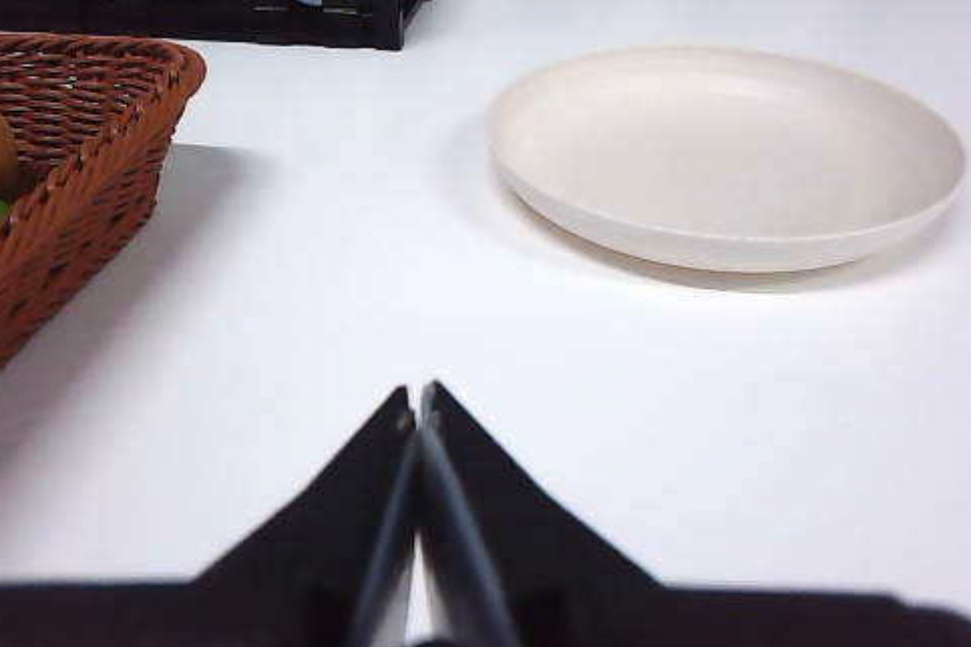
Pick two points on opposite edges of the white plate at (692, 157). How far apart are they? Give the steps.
Physical span ≈ 18.8 cm
Edge pixels: (493, 148), (963, 171)
Span in pixels = √((963 − 493)² + (171 − 148)²) = 471 px
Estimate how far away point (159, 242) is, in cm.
38.8
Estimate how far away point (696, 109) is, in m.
0.467
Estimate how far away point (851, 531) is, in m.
0.248
